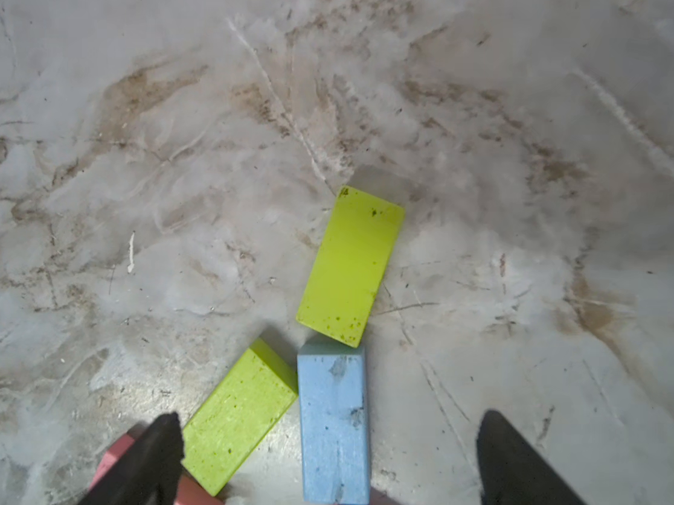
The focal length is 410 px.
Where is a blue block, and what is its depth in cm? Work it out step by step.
Position in the image: (334, 427)
Opposite edges: (300, 422), (368, 419)
Size in the image = √((368 − 300)² + (422 − 419)²) = 68 px
True size ≈ 3.0 cm
Distance from the camera = focal length × true size / size in the image = 410 × 3.0 / 68 = 18.1 cm
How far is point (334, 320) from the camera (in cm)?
17.7
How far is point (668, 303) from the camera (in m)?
0.170
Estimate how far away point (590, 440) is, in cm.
17.5
